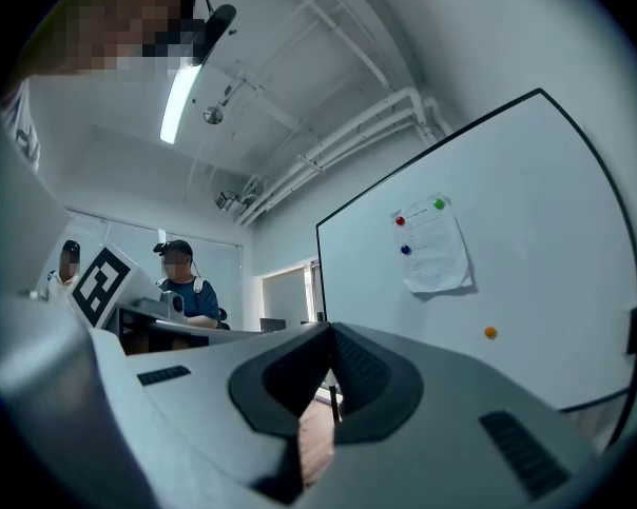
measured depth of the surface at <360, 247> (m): 0.67
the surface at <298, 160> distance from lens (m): 1.70
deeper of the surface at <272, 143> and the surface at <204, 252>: surface at <204, 252>
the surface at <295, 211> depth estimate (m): 2.39
